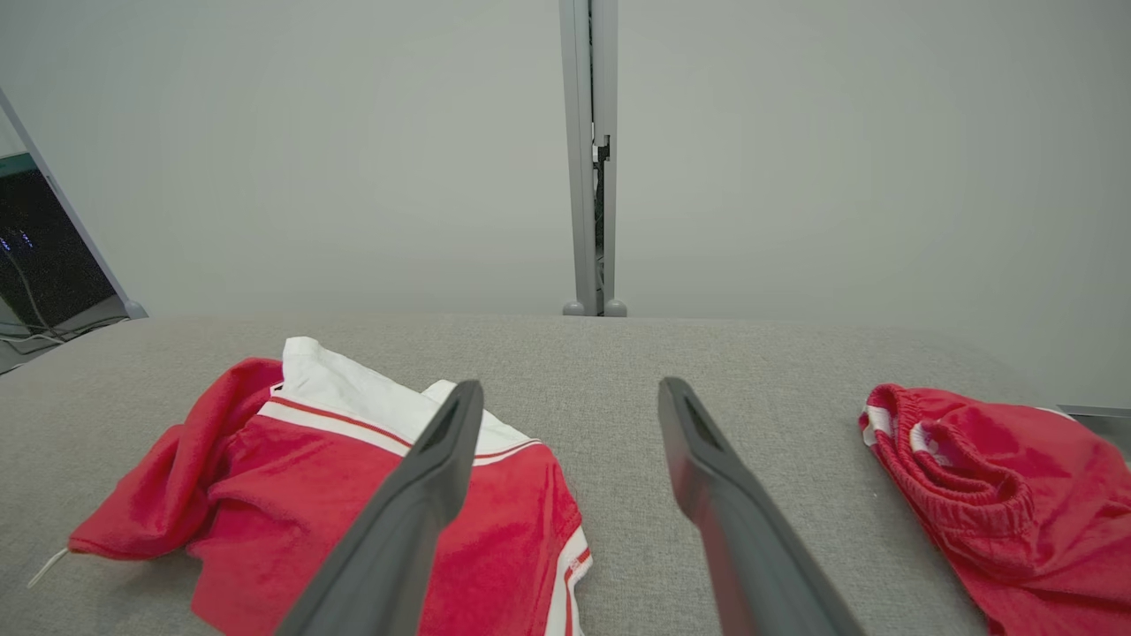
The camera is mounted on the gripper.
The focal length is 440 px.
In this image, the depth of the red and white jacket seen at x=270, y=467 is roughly 216 mm.
